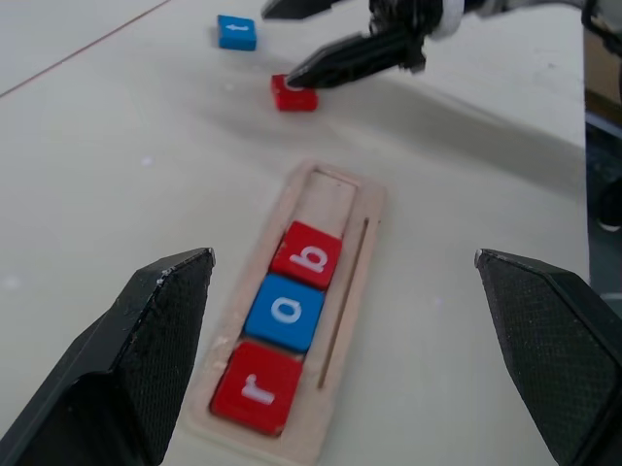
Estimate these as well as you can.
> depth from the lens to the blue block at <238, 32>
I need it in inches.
The camera is 11.4 inches from the blue block at <238, 32>.
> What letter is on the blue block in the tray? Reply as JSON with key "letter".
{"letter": "o"}
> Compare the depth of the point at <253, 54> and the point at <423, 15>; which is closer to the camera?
The point at <423, 15> is closer to the camera.
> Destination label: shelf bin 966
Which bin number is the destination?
Bin 966
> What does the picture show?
A wooden tray holding red and blue lettered blocks sits on a white table, with two more blocks beyond it and a dark robotic gripper reaching in from the top.
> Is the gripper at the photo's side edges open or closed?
Open, jaws wide apart
